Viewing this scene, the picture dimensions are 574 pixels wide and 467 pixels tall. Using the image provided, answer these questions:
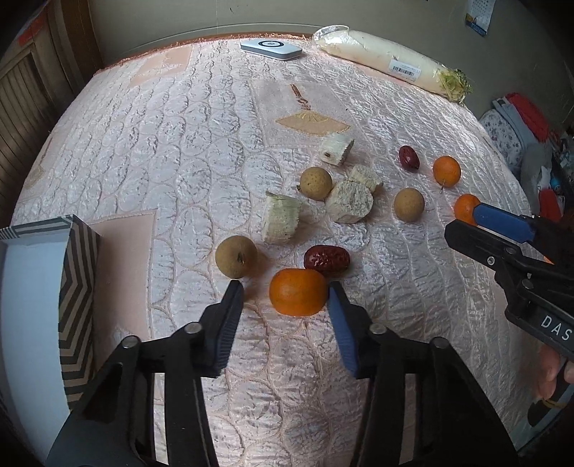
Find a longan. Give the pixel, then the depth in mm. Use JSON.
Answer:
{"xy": [236, 257], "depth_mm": 118}

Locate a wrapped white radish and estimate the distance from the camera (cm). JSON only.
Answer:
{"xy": [387, 61], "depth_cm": 25.9}

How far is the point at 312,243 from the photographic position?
149 mm

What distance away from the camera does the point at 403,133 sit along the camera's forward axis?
219 mm

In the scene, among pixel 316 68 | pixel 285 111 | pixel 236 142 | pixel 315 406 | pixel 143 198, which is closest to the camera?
pixel 315 406

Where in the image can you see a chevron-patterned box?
[79,287]

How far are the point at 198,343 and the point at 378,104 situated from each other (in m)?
0.31

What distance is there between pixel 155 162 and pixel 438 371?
0.748 feet

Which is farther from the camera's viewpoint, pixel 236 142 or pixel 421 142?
pixel 421 142

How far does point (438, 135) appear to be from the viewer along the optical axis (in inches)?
9.15

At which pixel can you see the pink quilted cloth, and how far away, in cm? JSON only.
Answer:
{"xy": [161, 144], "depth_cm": 17.5}

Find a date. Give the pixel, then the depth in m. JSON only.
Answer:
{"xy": [327, 259], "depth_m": 0.129}

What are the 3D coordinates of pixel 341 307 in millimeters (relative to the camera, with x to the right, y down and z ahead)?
(26, 33, 94)

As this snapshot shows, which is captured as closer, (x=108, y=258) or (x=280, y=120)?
(x=108, y=258)

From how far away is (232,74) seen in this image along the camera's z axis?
23.5 cm

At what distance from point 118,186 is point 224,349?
0.551 feet

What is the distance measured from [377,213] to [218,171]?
0.13 meters

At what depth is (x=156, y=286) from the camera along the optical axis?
12.4 cm

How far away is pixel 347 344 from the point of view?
0.08 meters

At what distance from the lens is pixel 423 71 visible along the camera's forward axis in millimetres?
251

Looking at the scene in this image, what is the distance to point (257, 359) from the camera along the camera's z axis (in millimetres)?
115

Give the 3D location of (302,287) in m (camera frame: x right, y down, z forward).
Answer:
(0.009, 0.026, 0.108)
